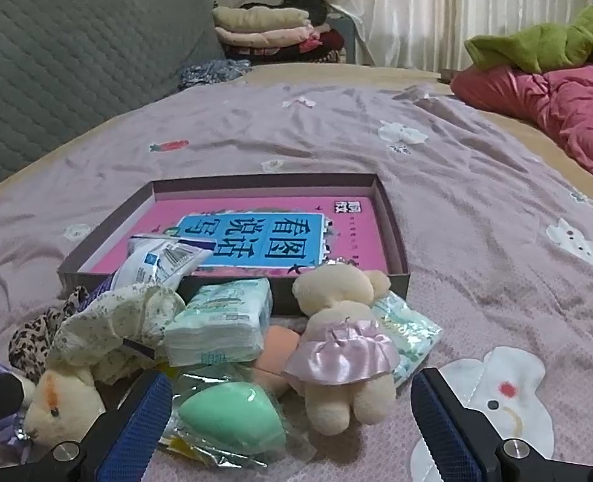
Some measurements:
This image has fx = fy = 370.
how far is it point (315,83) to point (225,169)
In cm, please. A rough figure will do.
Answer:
73
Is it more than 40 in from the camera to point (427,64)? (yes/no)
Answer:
Yes.
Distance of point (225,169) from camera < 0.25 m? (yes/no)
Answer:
No.
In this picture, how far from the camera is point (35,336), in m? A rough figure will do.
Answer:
0.20
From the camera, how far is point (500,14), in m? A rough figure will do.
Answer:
2.15
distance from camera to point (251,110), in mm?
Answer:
809
